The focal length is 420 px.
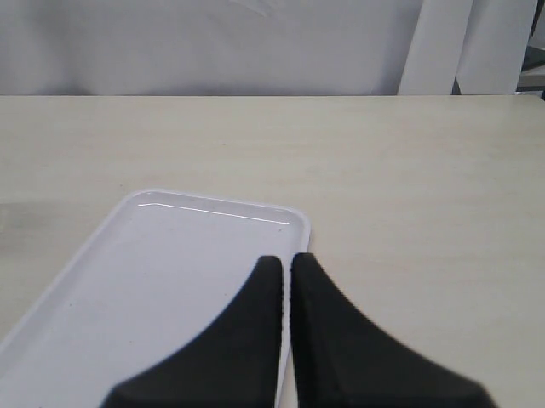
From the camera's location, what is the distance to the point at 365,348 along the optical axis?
2.69 inches

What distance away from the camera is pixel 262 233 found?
0.416 meters

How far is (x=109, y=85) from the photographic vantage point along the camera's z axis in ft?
2.253

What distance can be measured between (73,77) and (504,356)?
2.213 ft

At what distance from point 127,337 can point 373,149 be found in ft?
1.278

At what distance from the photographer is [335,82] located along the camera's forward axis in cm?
72.7

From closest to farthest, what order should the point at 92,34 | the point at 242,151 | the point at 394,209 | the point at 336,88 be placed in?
the point at 394,209 → the point at 242,151 → the point at 92,34 → the point at 336,88

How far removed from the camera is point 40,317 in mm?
319

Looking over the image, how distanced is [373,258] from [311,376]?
0.334m

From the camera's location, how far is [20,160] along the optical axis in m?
0.509

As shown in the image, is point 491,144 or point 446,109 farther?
point 446,109

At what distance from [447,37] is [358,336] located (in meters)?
0.708

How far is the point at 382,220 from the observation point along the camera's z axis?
0.440 meters

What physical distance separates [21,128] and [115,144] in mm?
137

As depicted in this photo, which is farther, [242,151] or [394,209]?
[242,151]

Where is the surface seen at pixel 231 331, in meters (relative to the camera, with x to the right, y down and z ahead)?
(-0.007, 0.026, 0.076)

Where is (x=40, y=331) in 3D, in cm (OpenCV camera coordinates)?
(-17.1, 10.7, 31.4)

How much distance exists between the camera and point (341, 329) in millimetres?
76

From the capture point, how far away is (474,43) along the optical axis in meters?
0.684

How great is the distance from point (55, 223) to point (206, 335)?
0.395 metres

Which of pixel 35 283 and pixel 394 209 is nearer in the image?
pixel 35 283

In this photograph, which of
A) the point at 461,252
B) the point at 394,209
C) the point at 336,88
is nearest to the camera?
the point at 461,252

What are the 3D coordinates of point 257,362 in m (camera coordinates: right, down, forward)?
(-0.002, 0.026, 0.063)
